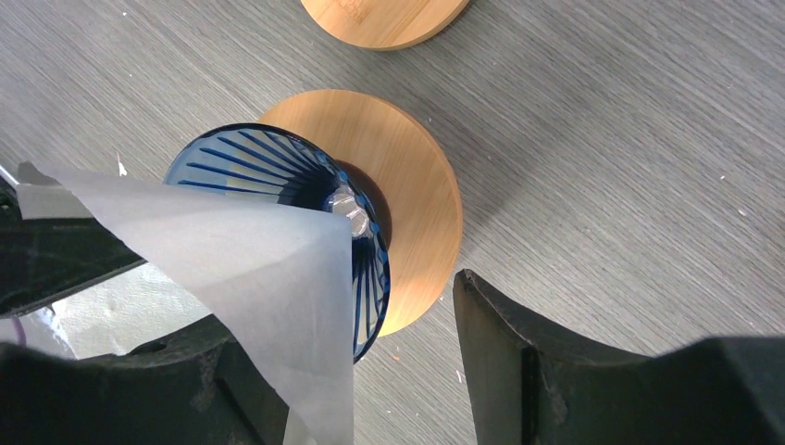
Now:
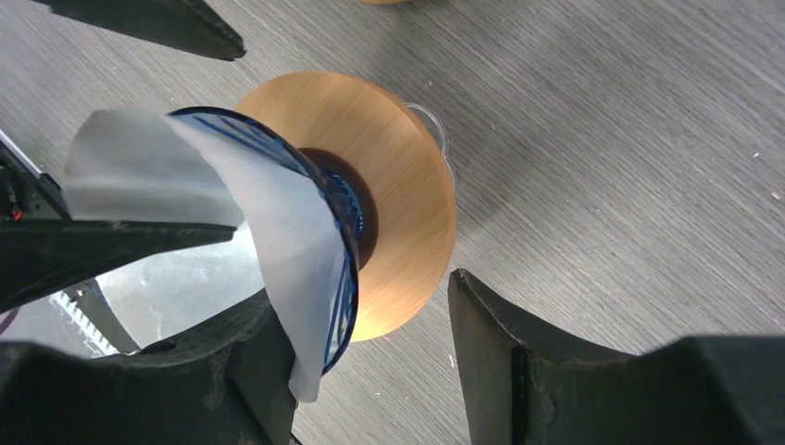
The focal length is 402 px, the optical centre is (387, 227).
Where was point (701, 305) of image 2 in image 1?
[685, 312]
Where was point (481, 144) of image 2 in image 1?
[479, 173]
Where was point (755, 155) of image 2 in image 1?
[722, 177]
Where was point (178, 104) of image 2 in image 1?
[186, 141]
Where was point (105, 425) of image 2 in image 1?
on the gripper
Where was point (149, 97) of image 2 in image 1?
[158, 136]
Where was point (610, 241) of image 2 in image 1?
[600, 258]
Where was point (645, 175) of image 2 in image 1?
[628, 197]
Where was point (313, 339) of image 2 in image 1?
moved
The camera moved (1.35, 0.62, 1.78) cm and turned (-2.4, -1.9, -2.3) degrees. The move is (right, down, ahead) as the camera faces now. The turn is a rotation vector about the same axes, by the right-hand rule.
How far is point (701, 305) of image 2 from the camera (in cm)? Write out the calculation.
In image 1: (685, 312)
Lens distortion: small
Without the rotation = (685, 312) rotated by (2.4, 1.9, 2.3) degrees = (700, 309)
Shift in y = 309 - 305 = 4 px, too small to triangulate
Estimated depth ≈ 21.2 cm
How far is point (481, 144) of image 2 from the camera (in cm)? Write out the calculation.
In image 1: (479, 173)
Lens distortion: small
Without the rotation = (479, 173) rotated by (2.4, 1.9, 2.3) degrees = (496, 159)
Shift in x = 496 - 481 = 15 px
Pixels from centre = 496 - 387 = 109 px
Depth = (focal length × move right - pixels from centre × move ahead) / shift = (402 × 1.35 - 109 × 1.78) / 15 = (542.7 - 194.02) / 15 = 348.68 / 15 = 23.2 cm
